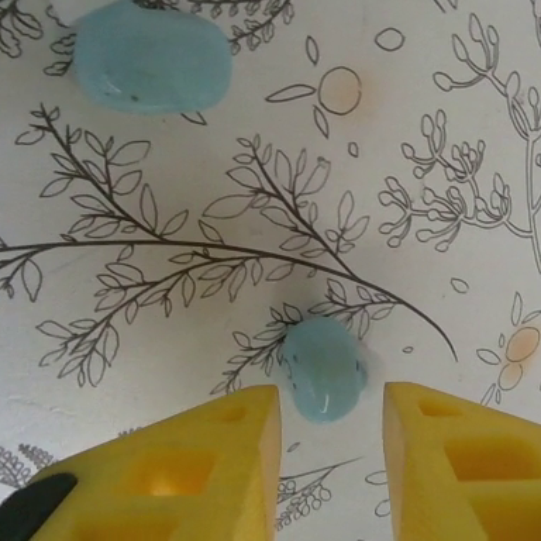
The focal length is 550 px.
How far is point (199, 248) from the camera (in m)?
0.098
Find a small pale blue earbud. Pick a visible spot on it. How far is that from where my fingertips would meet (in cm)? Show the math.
Where the fingertips would meet: at (333, 412), depth: about 9.3 cm
Small pale blue earbud: at (323, 367), depth: about 11.2 cm
Forward = object depth - fingertip depth = 11.2 - 9.3 = 1.9 cm
Right of the fingertips: about -0.2 cm
Down from the fingertips: about -0.2 cm
Distance = sqrt(forward^2 + right^2 + down^2) = sqrt(1.9^2 + (-0.2)^2 + (-0.2)^2) = 1.9 cm
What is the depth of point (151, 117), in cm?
8.7
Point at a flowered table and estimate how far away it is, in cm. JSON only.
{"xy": [534, 50], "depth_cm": 12.2}
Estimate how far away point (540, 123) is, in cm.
12.9
